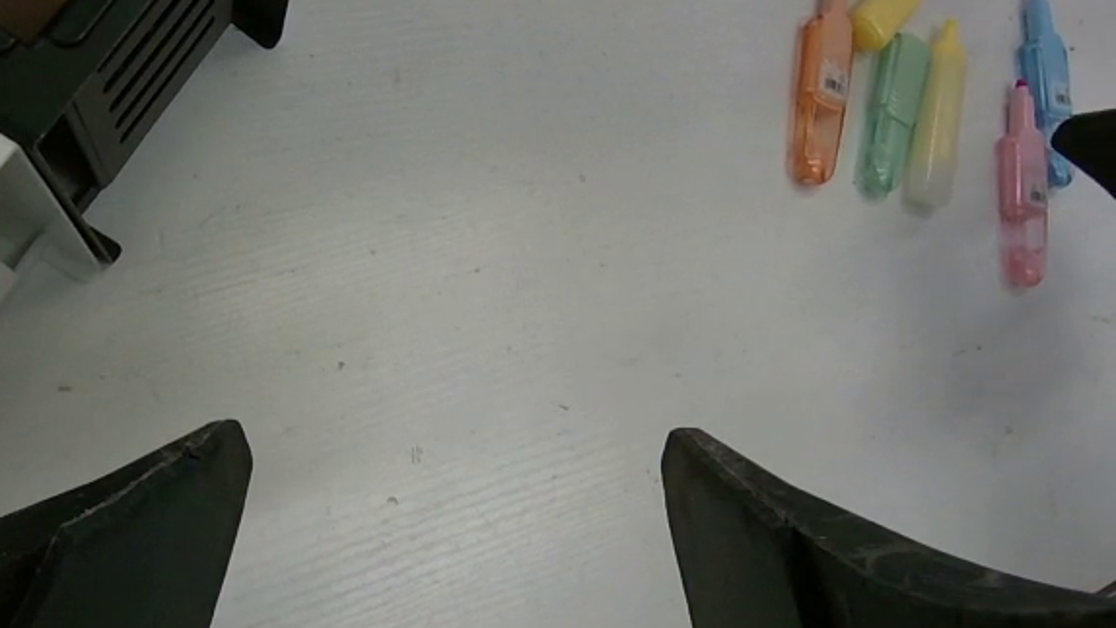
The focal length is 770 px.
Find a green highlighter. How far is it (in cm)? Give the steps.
Position in the image: (906, 59)
Edge pixels: (872, 197), (910, 36)
Size in the image = sqrt((910 - 872)^2 + (197 - 36)^2) = 165 px
Real size: about 8.5 cm
Depth = focal length * real size / size in the image = 770 * 8.5 / 165 = 39.7 cm
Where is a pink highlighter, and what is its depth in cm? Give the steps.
Position in the image: (1023, 150)
Edge pixels: (1022, 80), (1022, 286)
Size in the image = 286 - 80 = 206 px
Real size: about 11.6 cm
Depth = focal length * real size / size in the image = 770 * 11.6 / 206 = 43.4 cm
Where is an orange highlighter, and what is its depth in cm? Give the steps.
Position in the image: (825, 49)
Edge pixels: (798, 73), (850, 77)
Size in the image = sqrt((850 - 798)^2 + (77 - 73)^2) = 52 px
Real size: about 2.6 cm
Depth = focal length * real size / size in the image = 770 * 2.6 / 52 = 38.5 cm
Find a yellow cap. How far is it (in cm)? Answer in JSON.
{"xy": [889, 4], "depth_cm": 37.8}
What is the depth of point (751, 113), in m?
0.36
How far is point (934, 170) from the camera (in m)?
0.39
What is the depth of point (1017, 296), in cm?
41.9
